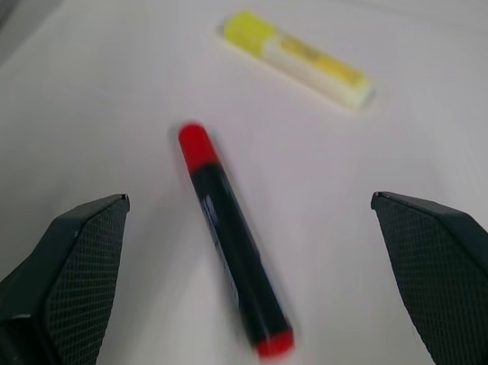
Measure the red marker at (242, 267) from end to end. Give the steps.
Real size ≈ 12.8 cm
Endpoints: (182, 127), (280, 355)
Apparent size = √((280 − 182)² + (355 − 127)²) = 248 px
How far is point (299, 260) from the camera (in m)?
0.18
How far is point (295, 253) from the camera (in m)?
0.18
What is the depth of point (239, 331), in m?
0.16
